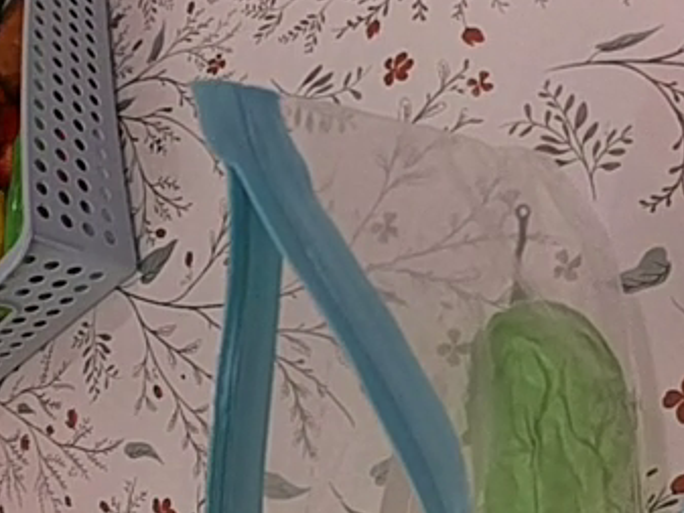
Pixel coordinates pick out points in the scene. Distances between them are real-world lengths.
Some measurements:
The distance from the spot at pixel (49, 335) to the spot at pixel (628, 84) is 14.0 in.
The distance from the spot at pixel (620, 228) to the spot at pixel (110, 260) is 10.2 in.
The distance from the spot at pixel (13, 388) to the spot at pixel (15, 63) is 8.8 in.
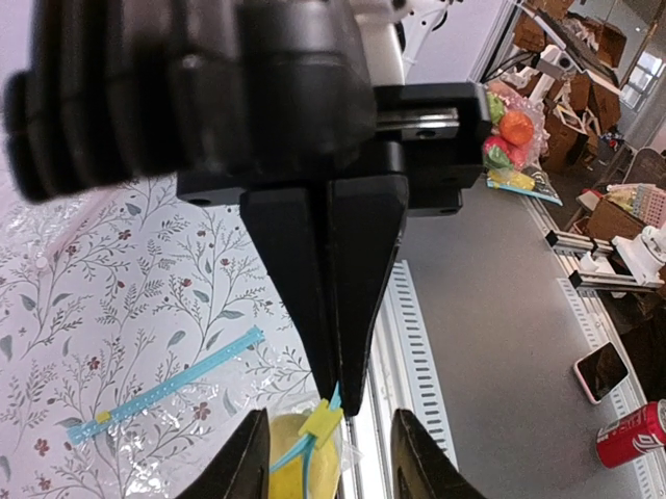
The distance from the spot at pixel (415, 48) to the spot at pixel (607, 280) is 24.6 in.
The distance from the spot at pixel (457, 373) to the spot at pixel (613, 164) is 195.3 in.
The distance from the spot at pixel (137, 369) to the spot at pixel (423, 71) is 26.7 in.
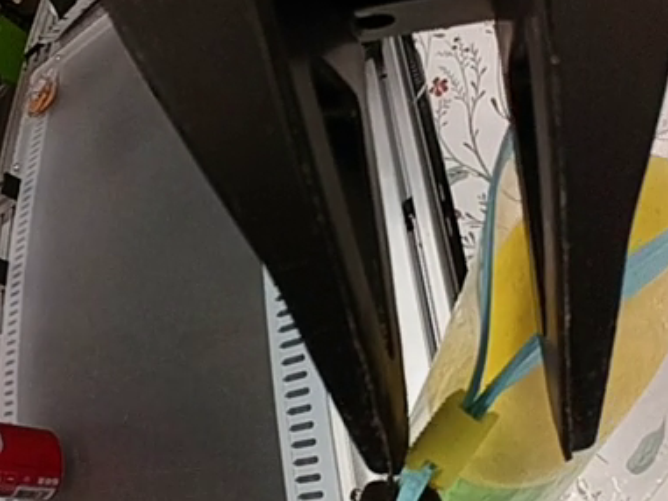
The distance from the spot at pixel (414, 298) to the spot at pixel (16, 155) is 23.8 in.
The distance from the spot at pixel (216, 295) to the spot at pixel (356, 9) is 14.1 in.
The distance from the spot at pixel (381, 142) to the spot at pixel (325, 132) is 13.2 in.
